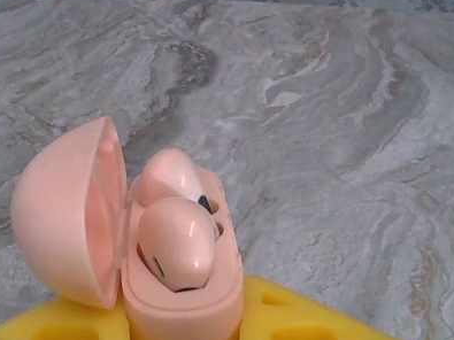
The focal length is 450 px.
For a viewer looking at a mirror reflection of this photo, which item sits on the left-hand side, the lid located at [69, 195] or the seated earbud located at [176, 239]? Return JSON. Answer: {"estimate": "the seated earbud"}
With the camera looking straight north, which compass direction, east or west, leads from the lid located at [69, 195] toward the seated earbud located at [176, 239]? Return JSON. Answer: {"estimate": "east"}
